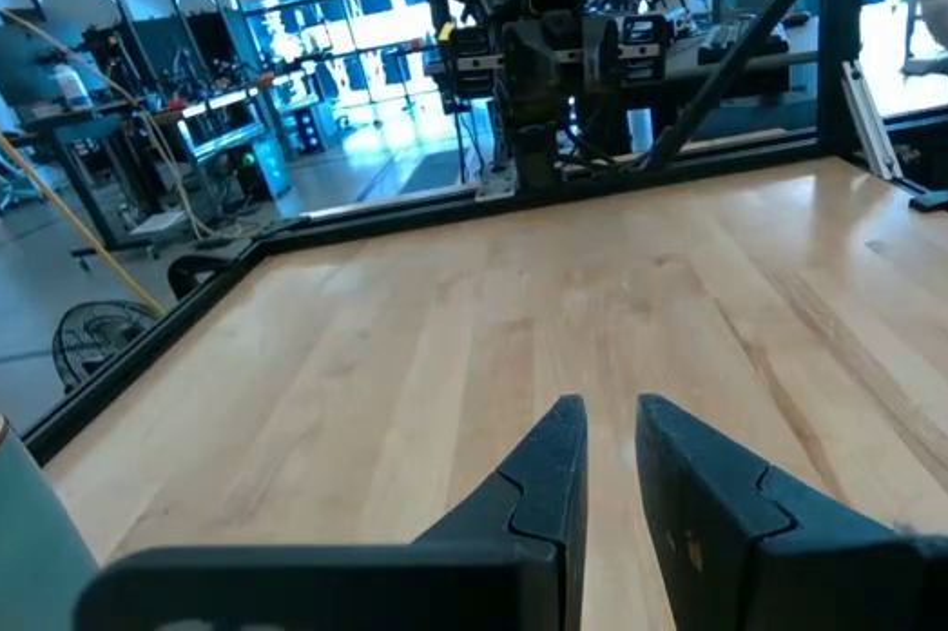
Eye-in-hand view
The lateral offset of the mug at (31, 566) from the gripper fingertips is 0.205 m left.
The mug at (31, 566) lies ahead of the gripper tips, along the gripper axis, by 0.075 m.
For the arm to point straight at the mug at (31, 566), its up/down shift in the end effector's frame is 0.110 m down.
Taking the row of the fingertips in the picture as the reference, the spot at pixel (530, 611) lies below it.
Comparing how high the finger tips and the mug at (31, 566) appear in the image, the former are higher.
